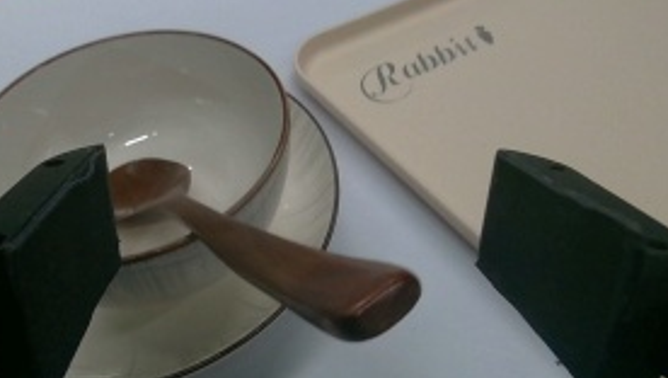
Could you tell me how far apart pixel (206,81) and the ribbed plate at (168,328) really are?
0.100 metres
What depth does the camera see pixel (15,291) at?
0.067 metres
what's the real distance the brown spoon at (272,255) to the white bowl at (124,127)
0.141 metres
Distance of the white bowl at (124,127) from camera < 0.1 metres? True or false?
false
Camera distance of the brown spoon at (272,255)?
0.108 metres
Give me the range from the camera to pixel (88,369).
0.168 metres
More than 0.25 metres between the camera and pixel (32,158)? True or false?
false
